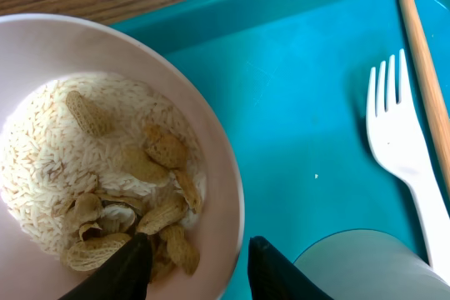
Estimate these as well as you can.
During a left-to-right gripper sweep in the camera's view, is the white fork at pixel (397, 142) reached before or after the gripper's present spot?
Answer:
after
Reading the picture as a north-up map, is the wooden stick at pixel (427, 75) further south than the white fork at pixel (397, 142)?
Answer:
no
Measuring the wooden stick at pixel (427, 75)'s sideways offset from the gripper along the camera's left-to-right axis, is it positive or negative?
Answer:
positive
